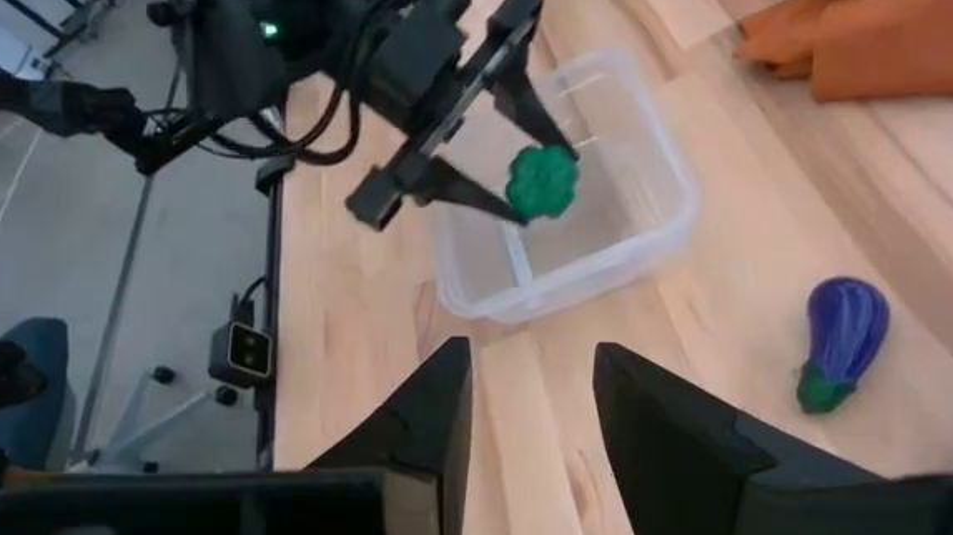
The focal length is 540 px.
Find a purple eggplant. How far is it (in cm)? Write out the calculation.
Pixel: (847, 301)
Edges: (836, 408), (853, 277)
Apparent size = sqrt((853 - 836)**2 + (408 - 277)**2) = 132 px
True size ~ 6.8 cm
Distance = focal length * true size / apparent size = 540 * 6.8 / 132 = 27.8 cm
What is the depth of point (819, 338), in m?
0.277
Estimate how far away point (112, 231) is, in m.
2.809
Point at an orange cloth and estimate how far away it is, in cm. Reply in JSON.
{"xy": [908, 37], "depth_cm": 31.8}
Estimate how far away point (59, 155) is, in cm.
372.4
